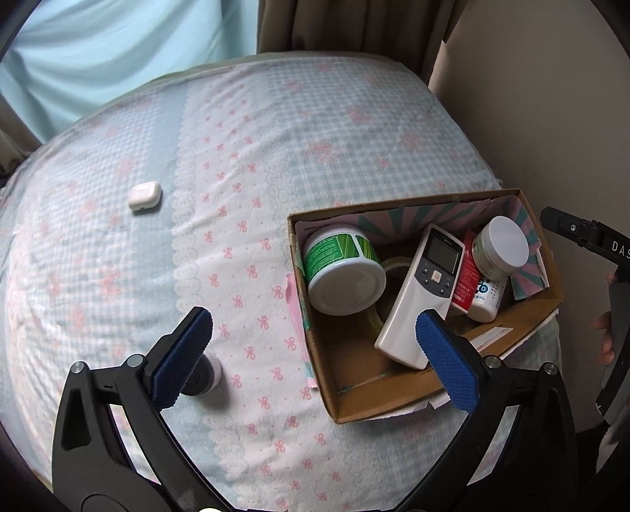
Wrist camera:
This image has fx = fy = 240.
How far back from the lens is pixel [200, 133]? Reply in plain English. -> Measured from the camera, pixel [200, 133] is 36.9 cm away.
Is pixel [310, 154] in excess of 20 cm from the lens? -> Yes
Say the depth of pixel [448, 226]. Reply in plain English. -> The image puts pixel [448, 226] at a depth of 27.8 cm.
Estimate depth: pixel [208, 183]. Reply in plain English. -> The range from the camera to pixel [208, 183] is 33.0 cm.
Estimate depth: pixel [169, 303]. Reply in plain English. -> The distance between the lens and pixel [169, 303] is 25.9 cm.
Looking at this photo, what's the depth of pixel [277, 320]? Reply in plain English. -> Pixel [277, 320] appears at a camera distance of 26.6 cm.
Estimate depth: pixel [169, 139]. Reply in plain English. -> From the lens, pixel [169, 139] is about 36.1 cm away.
